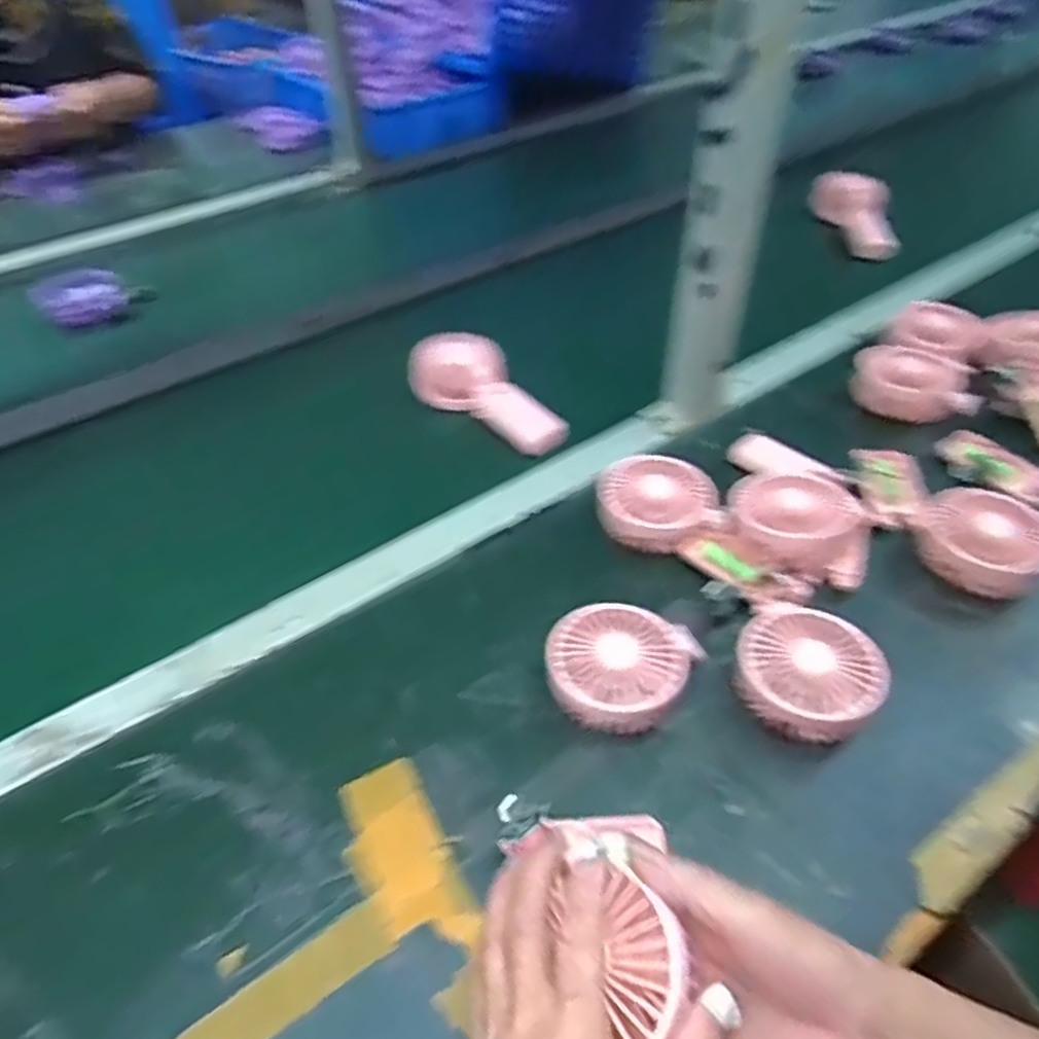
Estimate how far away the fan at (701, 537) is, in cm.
59.7
